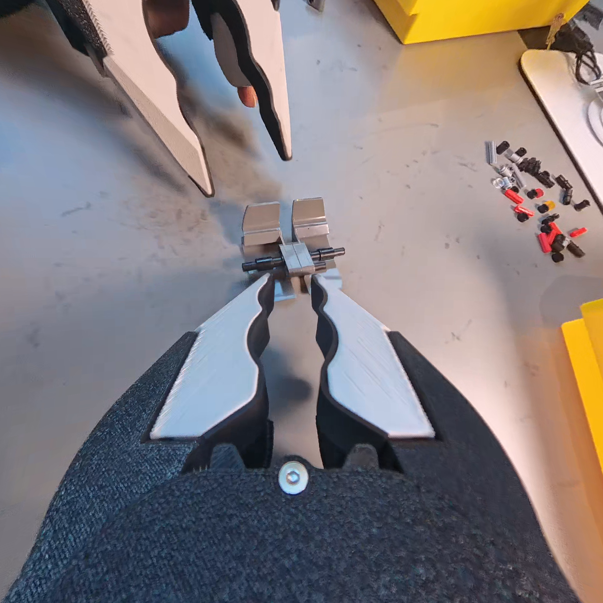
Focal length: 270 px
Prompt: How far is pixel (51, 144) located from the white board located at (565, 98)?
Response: roughly 45.3 cm

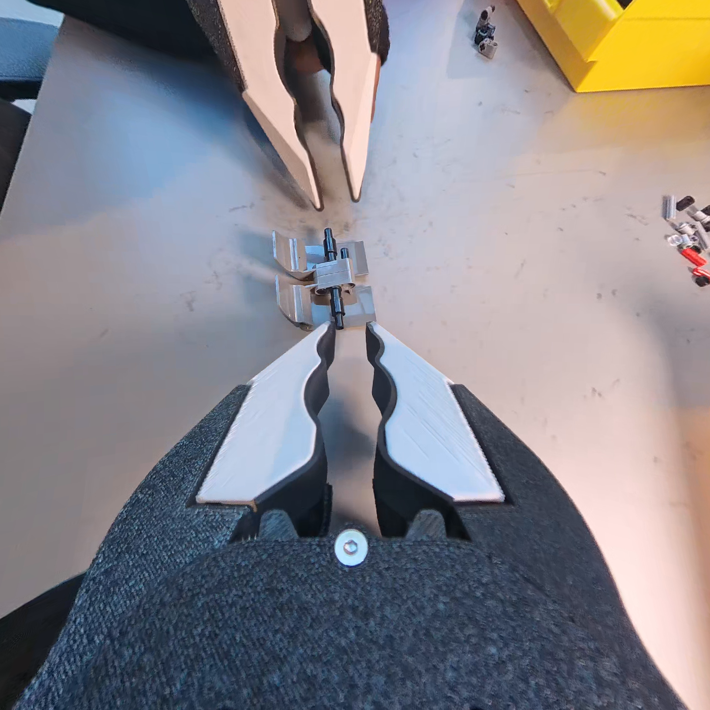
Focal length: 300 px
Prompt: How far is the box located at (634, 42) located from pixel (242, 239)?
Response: roughly 33.1 cm

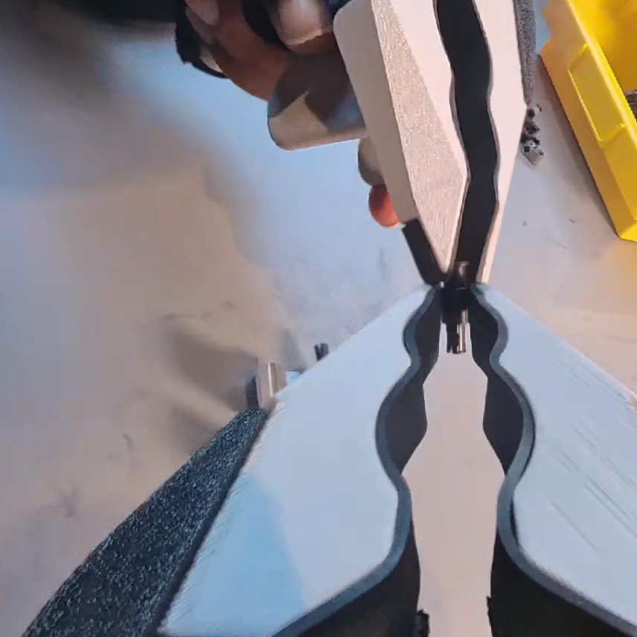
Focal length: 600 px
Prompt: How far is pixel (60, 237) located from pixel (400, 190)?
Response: roughly 13.4 cm

